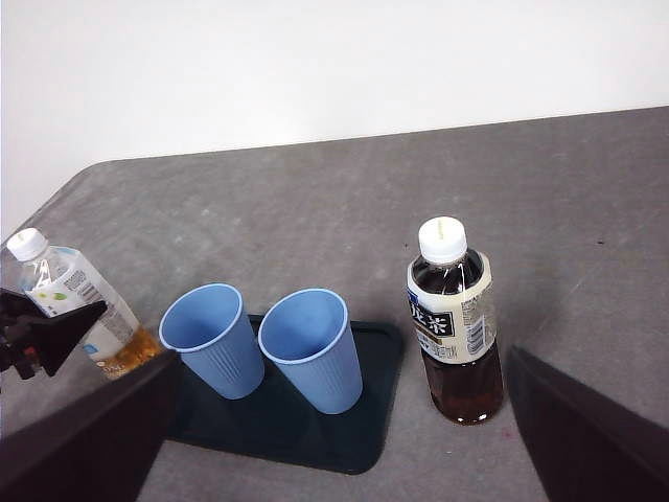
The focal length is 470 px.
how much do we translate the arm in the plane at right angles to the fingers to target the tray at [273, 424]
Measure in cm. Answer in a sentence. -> Slide 7.0 cm left and 26.0 cm down.
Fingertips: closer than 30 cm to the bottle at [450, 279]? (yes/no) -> yes
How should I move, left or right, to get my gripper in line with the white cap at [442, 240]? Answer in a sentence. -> For the white cap at [442, 240], it's right.
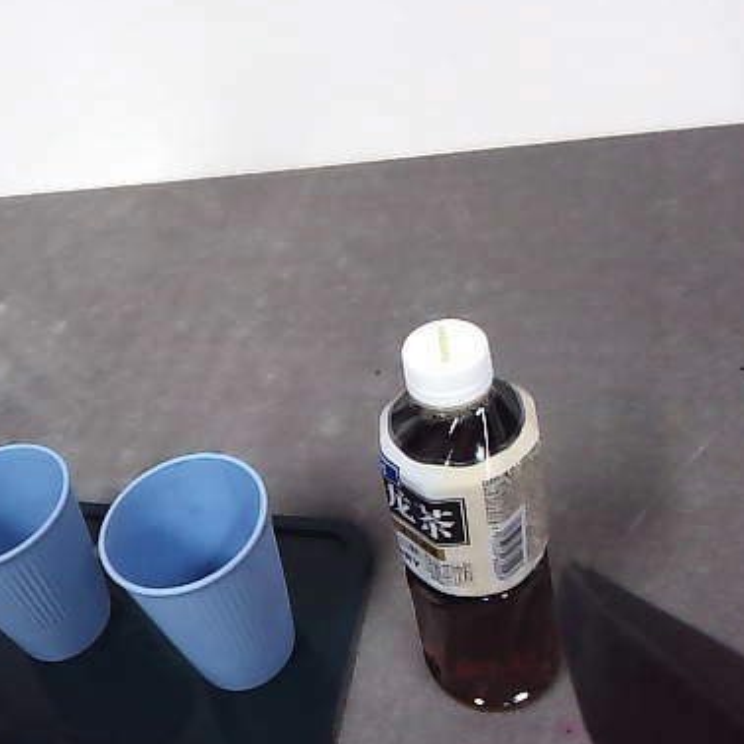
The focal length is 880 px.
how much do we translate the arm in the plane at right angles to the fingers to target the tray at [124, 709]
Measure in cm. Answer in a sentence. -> Slide 6.8 cm left and 26.0 cm down.
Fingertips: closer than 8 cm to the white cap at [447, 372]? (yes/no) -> no
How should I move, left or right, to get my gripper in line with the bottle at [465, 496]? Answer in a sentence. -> For the bottle at [465, 496], it's right.
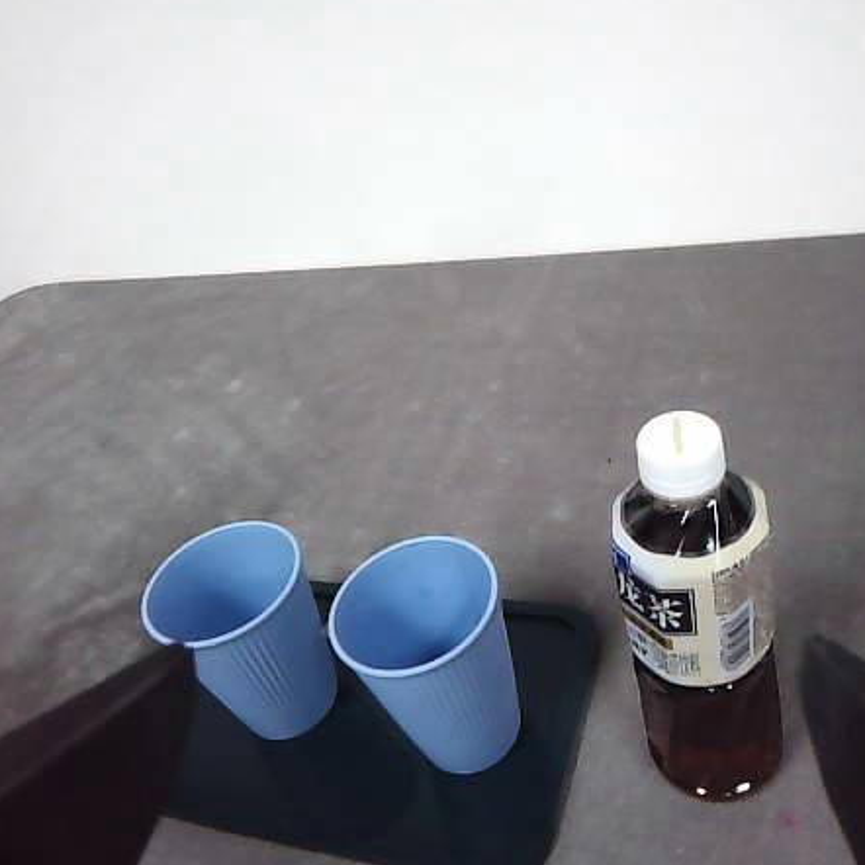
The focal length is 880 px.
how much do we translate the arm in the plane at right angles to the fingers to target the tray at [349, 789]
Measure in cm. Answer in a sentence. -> Slide 7.9 cm left and 26.2 cm down.
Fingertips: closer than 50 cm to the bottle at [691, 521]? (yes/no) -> yes
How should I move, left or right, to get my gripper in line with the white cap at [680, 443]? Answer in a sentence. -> For the white cap at [680, 443], it's right.
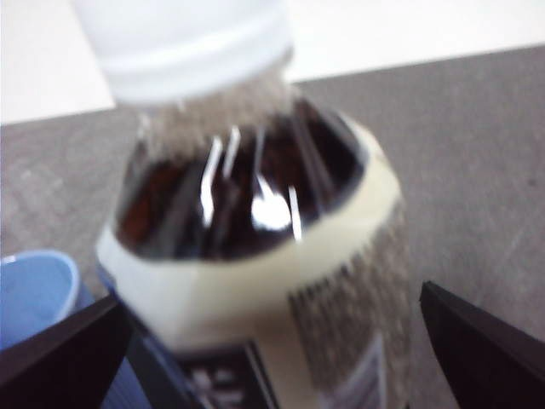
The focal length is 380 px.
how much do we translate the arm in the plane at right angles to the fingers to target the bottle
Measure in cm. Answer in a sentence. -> Slide 0.7 cm left and 3.6 cm up.
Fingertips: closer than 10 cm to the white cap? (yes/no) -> yes
